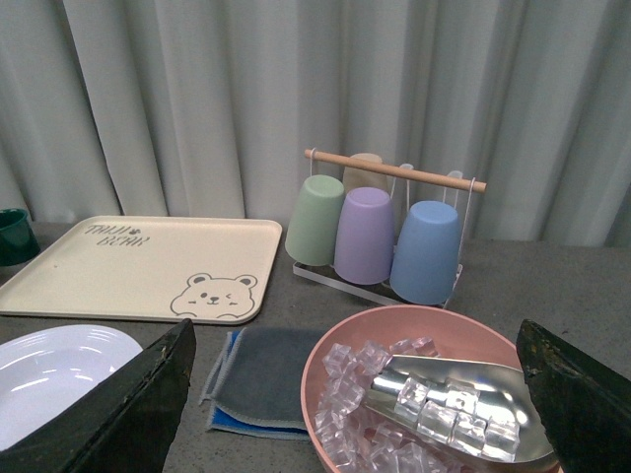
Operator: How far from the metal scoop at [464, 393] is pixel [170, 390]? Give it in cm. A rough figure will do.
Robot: 29 centimetres
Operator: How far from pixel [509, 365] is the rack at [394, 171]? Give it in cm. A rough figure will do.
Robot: 28 centimetres
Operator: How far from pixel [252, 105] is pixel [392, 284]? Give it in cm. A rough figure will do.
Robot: 36 centimetres
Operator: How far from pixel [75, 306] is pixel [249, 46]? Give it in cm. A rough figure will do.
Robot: 45 centimetres
